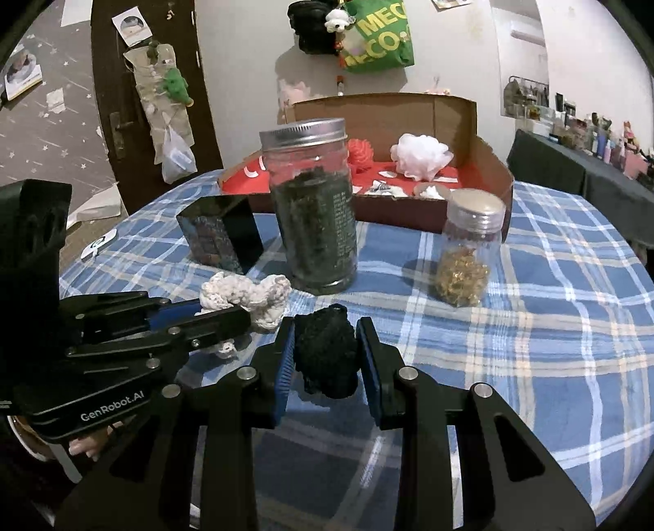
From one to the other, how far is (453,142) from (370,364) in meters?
0.457

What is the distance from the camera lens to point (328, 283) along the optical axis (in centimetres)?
19.0

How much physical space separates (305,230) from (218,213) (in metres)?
0.089

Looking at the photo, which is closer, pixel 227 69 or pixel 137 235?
pixel 137 235

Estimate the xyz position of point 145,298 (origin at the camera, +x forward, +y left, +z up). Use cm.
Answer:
(14.0, 12.3, -2.6)

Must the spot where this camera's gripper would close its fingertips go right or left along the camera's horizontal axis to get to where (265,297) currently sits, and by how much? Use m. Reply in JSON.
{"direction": "left", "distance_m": 0.038}

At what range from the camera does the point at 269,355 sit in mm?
88

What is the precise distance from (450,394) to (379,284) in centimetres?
13.4

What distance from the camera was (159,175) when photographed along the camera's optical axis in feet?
3.822

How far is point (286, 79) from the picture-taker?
1.149 meters

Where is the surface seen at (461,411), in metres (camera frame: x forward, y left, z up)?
(0.061, -0.044, -0.048)

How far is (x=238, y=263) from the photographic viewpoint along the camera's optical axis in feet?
0.749

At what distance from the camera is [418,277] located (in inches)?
7.91

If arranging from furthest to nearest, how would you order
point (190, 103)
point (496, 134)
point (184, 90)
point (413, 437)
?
point (190, 103) > point (184, 90) > point (496, 134) > point (413, 437)

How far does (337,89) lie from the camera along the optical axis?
110.8 cm

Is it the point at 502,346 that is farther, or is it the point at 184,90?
the point at 184,90

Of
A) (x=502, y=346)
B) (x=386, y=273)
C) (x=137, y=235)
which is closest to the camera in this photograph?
(x=502, y=346)

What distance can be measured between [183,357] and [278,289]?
0.073 metres

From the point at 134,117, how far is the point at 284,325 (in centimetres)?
150.2

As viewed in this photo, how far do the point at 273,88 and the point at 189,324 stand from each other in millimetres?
1523

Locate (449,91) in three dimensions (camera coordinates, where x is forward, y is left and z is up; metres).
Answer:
(0.902, -0.595, 0.810)

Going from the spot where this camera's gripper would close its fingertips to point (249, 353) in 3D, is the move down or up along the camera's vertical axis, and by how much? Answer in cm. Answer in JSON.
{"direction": "down", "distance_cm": 2.8}

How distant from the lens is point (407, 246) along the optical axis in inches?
9.17

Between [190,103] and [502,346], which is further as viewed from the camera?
[190,103]

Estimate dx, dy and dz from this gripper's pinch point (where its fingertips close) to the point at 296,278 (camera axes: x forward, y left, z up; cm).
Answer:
(6.9, 2.3, 2.2)

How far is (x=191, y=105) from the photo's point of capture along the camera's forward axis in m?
1.216

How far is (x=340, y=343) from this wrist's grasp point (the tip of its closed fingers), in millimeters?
30
